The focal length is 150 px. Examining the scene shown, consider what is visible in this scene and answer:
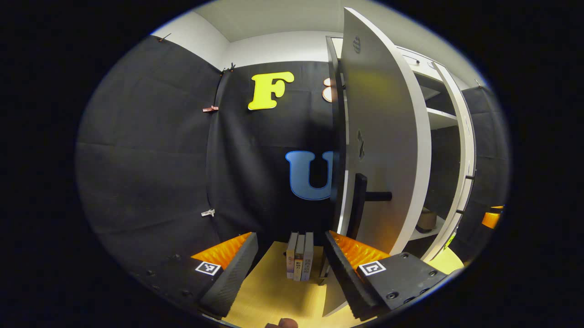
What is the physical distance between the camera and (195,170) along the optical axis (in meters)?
0.711

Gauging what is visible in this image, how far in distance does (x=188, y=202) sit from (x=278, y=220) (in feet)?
1.881

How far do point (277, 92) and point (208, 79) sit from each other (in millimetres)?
540

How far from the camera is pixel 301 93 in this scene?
854 millimetres

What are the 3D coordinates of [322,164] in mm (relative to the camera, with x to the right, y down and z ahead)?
(179, -4, 850)

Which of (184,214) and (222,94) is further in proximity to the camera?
(222,94)

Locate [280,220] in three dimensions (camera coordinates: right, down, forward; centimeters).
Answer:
(-7.6, 41.1, 87.9)

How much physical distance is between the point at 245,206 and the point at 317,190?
470 millimetres

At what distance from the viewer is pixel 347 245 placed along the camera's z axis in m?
0.110

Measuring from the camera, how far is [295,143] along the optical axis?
0.868 m

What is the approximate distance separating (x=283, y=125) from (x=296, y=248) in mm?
758

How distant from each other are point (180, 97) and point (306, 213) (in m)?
1.116

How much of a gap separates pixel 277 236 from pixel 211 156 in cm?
73.8

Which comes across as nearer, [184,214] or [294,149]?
[184,214]

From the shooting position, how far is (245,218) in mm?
856

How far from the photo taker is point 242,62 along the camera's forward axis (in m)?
0.906

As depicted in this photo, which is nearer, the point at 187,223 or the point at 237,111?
the point at 187,223

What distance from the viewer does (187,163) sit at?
650mm

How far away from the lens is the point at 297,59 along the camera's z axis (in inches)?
33.40

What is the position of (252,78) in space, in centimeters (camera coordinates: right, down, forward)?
(-29.9, -74.4, 88.7)

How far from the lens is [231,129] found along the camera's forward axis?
850 millimetres
